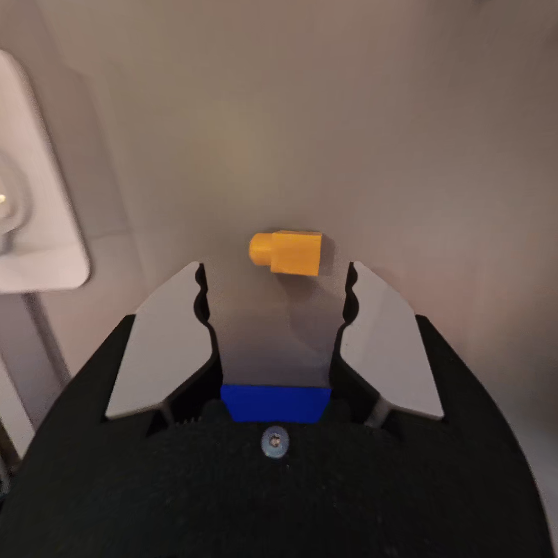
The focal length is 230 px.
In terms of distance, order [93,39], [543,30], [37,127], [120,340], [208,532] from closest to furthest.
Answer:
[208,532] → [120,340] → [543,30] → [93,39] → [37,127]

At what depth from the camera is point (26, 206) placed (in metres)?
0.246

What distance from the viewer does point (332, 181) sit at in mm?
191

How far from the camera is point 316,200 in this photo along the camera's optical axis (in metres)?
0.197

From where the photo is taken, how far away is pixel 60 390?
33.0 centimetres

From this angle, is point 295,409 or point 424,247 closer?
point 424,247

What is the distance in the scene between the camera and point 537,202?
0.169m

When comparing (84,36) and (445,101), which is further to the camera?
(84,36)

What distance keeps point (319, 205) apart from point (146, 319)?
159mm

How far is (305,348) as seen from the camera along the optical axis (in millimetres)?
239

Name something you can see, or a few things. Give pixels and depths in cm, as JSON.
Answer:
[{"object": "block", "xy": [288, 253], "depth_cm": 18.3}]

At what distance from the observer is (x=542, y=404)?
0.207 meters

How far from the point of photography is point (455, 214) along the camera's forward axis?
181 millimetres

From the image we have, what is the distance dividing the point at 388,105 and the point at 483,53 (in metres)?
0.060

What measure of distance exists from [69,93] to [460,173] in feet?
1.101

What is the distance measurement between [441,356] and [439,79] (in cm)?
19.2

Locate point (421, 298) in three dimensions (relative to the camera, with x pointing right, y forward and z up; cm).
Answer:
(12.4, 20.3, -1.7)

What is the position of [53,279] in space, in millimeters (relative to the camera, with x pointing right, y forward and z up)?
(-261, 271, -1)
